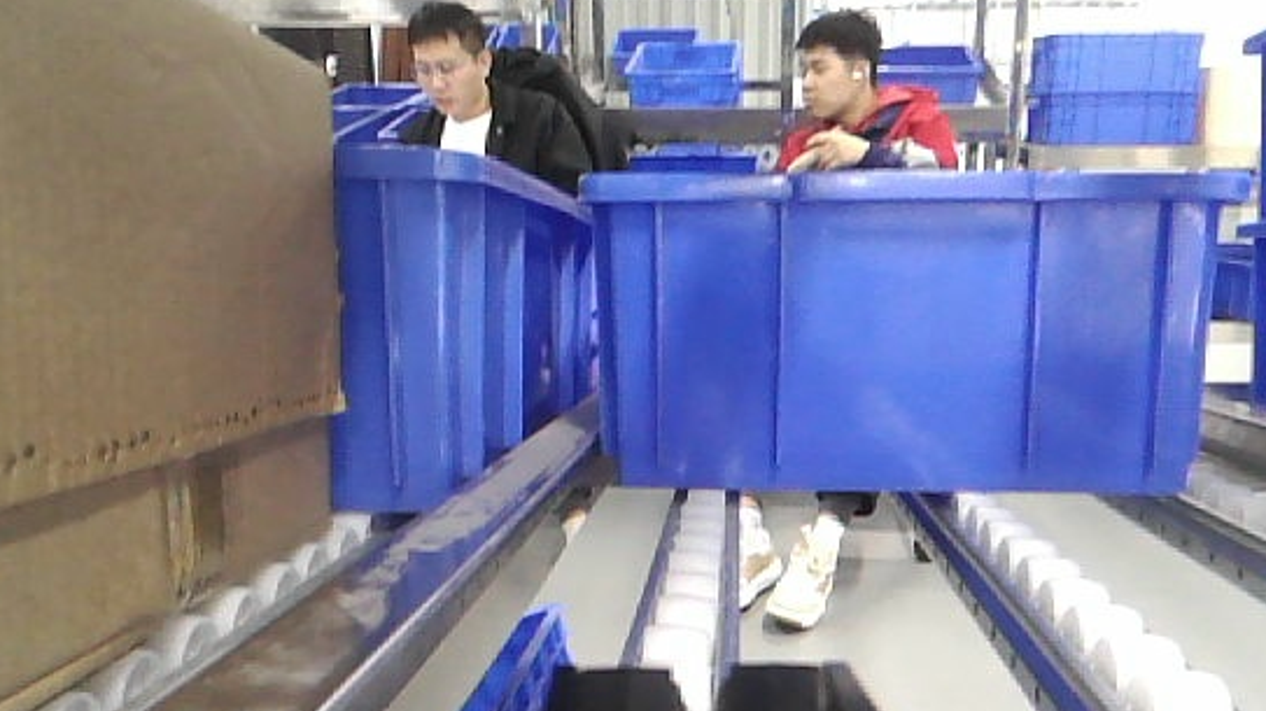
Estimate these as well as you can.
(1) Let me know the length of the blue bin located at (x=870, y=329). (Unit: inches) Roughly is fine. Spell it out.
Solution: Thirteen inches
(2) Planning a pinch grasp: is the blue bin located at (x=870, y=329) narrower than the 5 inches finger gap? (yes/no)
Solution: No
(3) Give me the range from the camera to the blue bin located at (x=870, y=329). (Unit: inches) Roughly is fine. Spell it out.
Solution: Twenty-five inches
